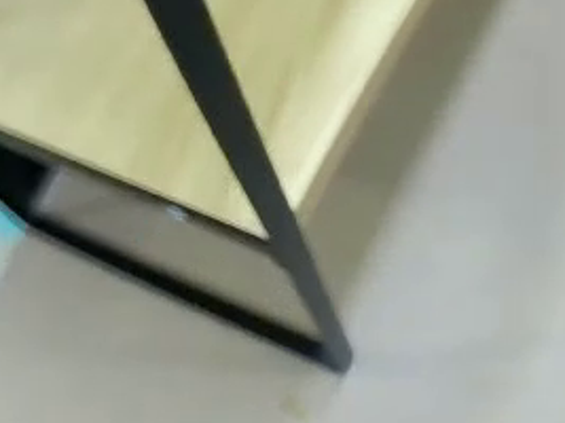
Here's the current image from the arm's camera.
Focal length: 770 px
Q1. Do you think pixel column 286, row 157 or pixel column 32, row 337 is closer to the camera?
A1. pixel column 286, row 157

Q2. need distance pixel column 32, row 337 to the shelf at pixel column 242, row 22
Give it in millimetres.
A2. 230

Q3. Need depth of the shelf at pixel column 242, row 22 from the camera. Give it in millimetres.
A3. 251

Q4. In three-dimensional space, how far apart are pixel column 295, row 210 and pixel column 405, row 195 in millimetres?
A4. 180

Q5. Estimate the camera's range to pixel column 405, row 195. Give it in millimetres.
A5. 391

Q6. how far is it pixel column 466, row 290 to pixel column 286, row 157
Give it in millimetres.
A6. 172

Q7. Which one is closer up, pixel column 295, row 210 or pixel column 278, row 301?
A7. pixel column 295, row 210

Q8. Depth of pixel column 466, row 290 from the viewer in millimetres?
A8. 364

